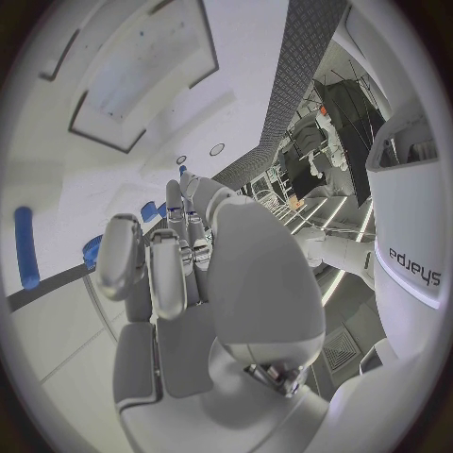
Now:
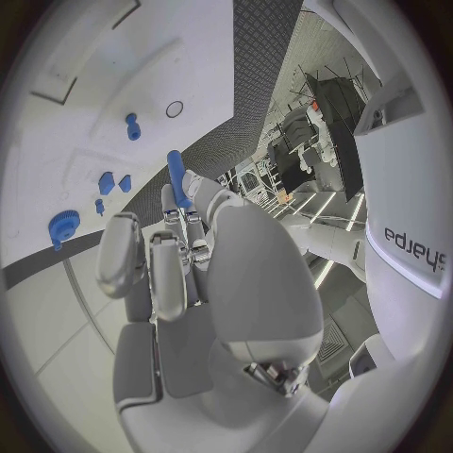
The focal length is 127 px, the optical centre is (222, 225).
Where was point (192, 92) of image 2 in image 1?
[233, 134]
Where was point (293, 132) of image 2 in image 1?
[304, 139]
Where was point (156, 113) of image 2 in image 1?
[201, 154]
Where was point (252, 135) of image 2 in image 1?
[270, 152]
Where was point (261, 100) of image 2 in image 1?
[283, 125]
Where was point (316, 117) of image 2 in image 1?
[325, 121]
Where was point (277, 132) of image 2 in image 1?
[287, 138]
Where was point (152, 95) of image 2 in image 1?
[202, 141]
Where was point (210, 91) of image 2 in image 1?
[246, 130]
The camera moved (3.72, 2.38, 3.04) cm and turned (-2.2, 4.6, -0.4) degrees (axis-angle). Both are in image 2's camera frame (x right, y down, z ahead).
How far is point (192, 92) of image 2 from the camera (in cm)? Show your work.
In image 1: (233, 134)
Lens distortion: too large to triangulate
Depth ≈ 11.4 cm
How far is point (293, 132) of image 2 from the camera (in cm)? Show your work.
In image 1: (304, 139)
Lens distortion: too large to triangulate
Depth ≈ 124.0 cm
